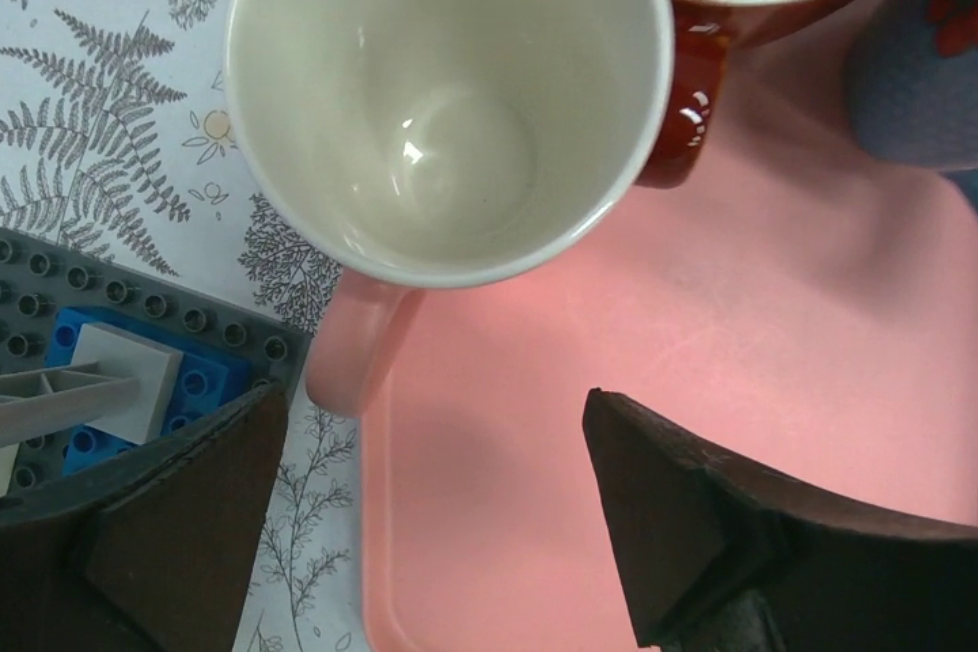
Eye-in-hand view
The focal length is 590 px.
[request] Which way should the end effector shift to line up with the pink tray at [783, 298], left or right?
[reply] I'm going with right.
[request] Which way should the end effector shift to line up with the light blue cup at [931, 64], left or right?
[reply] I'm going with right.
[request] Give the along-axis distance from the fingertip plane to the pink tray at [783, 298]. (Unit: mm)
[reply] That'd be 55 mm.
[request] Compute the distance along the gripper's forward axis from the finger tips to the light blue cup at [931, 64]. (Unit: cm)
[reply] 5.6 cm in the pointing direction.
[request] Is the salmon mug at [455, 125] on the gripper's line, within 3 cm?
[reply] yes
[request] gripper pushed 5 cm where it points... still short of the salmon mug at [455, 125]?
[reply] yes
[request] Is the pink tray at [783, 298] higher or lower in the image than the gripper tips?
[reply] In the image, the pink tray at [783, 298] appears higher than the gripper tips.
